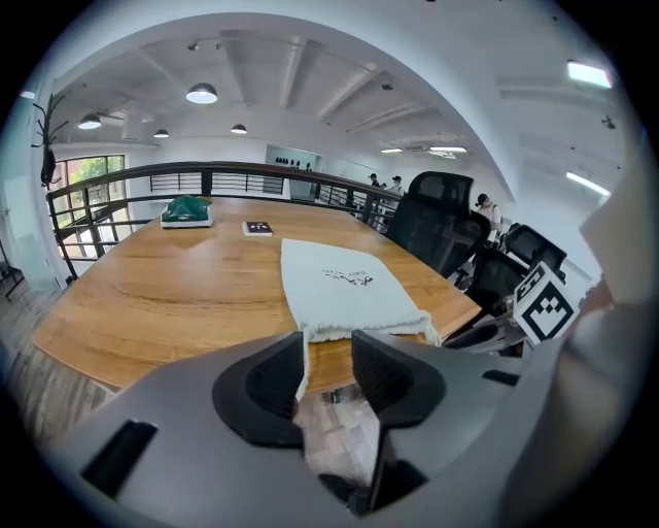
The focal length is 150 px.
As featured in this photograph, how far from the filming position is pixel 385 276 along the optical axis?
1.129 ft

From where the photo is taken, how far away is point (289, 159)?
6.201 m

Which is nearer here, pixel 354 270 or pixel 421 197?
pixel 354 270

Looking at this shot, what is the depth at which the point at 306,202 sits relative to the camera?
3.724 feet

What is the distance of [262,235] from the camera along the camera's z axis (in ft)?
1.473

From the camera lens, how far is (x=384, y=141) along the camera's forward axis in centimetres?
561.6

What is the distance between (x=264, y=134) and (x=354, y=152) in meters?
4.036

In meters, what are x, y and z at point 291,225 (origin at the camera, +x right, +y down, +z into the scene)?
(-0.137, -0.130, 0.596)

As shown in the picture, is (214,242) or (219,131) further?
(219,131)

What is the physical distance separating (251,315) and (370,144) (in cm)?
843.0

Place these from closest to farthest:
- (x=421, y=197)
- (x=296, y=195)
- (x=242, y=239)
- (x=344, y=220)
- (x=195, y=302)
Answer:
(x=195, y=302), (x=242, y=239), (x=421, y=197), (x=344, y=220), (x=296, y=195)

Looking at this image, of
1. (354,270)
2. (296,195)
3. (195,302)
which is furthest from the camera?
(296,195)

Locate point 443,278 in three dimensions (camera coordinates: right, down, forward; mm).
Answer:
(401, 72, 456)

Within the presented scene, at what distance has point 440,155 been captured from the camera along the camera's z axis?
3899 mm

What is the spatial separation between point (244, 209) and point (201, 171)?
58.5 centimetres

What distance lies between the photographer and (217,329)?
16.7cm

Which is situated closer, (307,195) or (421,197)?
(421,197)

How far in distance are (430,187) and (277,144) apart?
6.807m

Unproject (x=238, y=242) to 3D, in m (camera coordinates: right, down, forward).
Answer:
(-0.236, -0.041, 0.381)

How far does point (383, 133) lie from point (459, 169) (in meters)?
3.165

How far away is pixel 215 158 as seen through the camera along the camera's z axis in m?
4.691

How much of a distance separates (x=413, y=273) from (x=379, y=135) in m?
7.279

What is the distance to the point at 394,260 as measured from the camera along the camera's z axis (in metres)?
0.504
